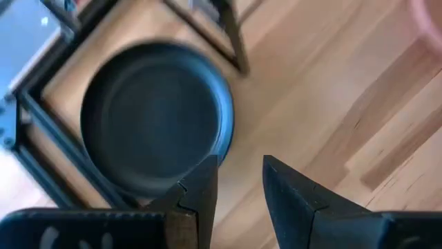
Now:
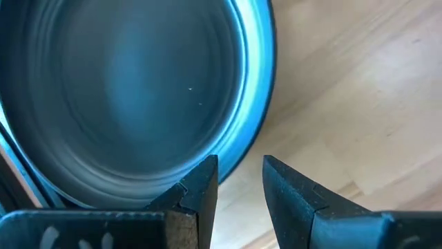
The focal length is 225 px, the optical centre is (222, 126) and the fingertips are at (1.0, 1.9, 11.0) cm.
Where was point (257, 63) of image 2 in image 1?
[225, 109]
